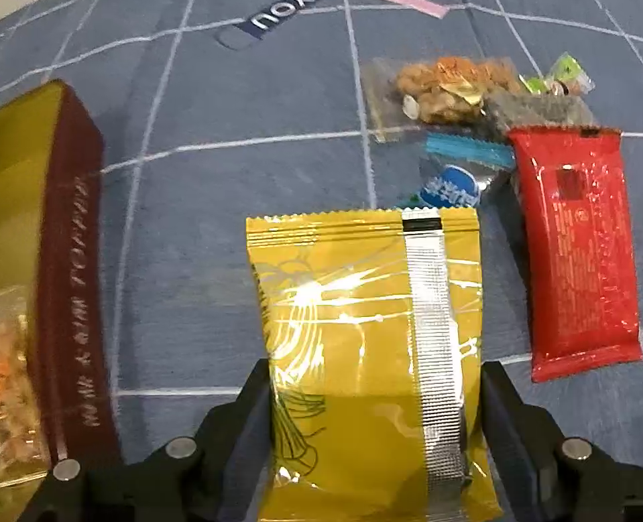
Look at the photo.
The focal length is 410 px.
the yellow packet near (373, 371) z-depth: 100 mm
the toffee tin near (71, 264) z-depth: 160 mm
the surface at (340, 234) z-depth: 106 mm
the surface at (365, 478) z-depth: 95 mm
